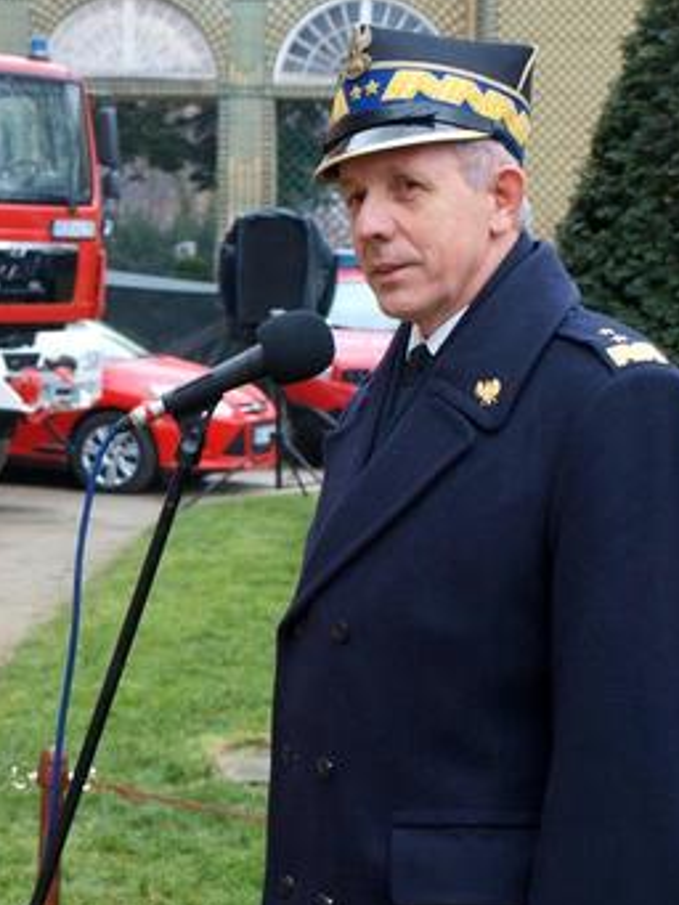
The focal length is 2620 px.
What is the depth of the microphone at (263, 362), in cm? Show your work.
Opposite edges: (128, 417), (335, 350)
Real size parallel to the image plane ≈ 28.3 cm
Size in pixels = √((335 - 128)² + (417 - 350)²) = 218 px
Distance from the camera = focal length · real size / size in pixels = 2620 · 28.3 / 218 = 340.1 cm
